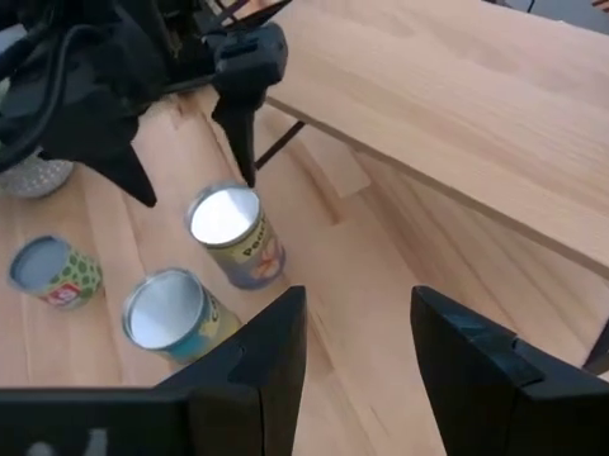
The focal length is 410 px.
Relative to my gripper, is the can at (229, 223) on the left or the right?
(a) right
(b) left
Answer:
b
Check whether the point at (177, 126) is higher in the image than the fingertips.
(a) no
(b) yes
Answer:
b
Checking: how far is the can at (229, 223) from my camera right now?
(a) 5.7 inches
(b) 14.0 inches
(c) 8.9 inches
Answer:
b
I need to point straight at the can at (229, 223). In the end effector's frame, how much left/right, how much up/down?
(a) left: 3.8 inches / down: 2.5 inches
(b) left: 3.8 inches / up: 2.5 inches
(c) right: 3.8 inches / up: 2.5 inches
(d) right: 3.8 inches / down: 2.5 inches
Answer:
a
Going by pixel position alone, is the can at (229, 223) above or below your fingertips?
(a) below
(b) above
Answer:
b
